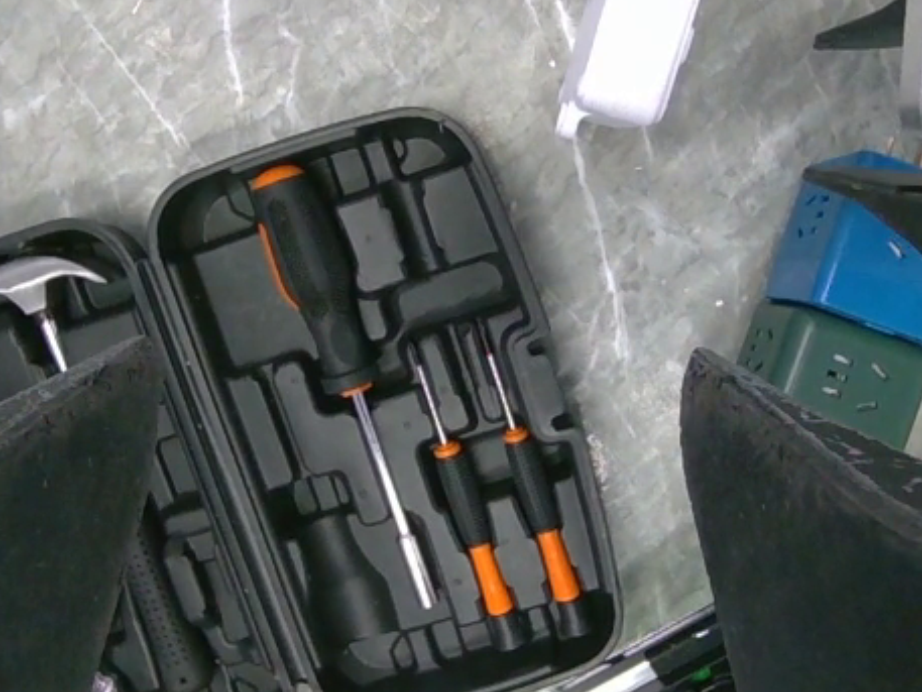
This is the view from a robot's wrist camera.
(1) From the camera's view, which way would the blue plug cube at [852, 273] have to be slid to move it away from the gripper, left or right?
a. right
b. left
Solution: a.
(2) Which direction, right or left, in the image should the blue plug cube at [852, 273] be carried to place it onto the white power strip at [638, 71]?
a. left
b. right
Solution: a.
(3) To reach the white power strip at [638, 71] from the image centre, should the gripper move towards or away from the image's left edge?
a. towards
b. away from
Solution: b.
(4) If fog creeps into the image from the bottom edge, which of the white power strip at [638, 71] or the blue plug cube at [852, 273] is swallowed first?
a. the blue plug cube
b. the white power strip
Solution: a.
